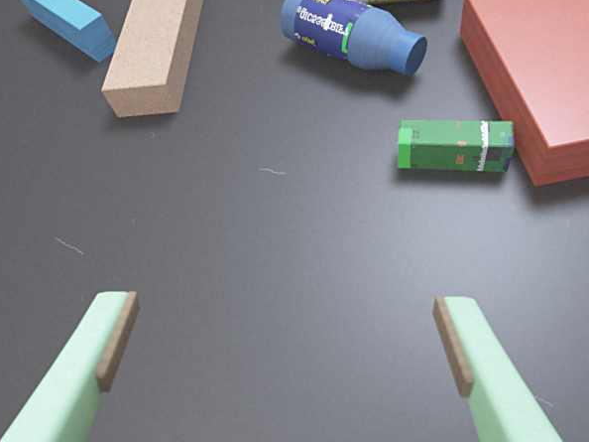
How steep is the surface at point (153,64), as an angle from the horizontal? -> 0 deg
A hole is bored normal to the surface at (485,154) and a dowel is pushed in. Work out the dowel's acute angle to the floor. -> 0 deg
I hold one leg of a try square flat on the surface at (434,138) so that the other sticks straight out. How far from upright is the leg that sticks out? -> 1 deg
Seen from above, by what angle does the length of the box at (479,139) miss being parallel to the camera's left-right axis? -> 10 deg
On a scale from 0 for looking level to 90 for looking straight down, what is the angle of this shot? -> 57 deg
